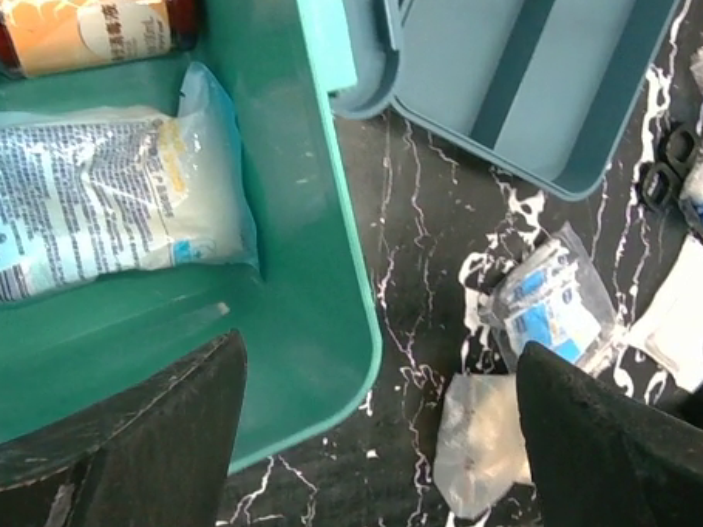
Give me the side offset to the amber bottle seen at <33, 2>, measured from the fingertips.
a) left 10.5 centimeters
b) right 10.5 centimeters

a) left 10.5 centimeters

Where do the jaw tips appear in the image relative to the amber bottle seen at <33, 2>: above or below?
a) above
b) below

b) below

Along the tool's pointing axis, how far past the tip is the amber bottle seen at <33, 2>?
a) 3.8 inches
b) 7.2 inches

a) 3.8 inches

